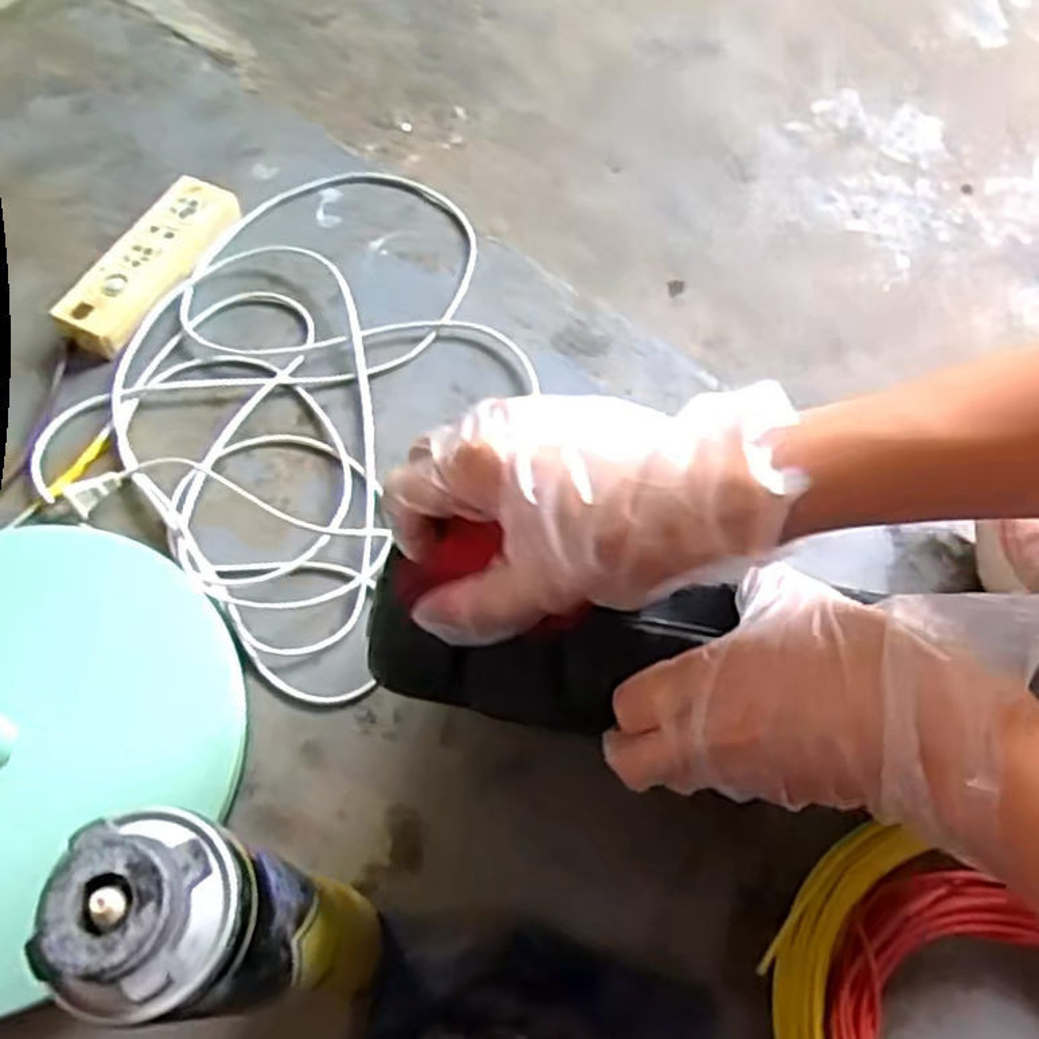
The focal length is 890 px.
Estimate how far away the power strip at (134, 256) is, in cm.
77.4
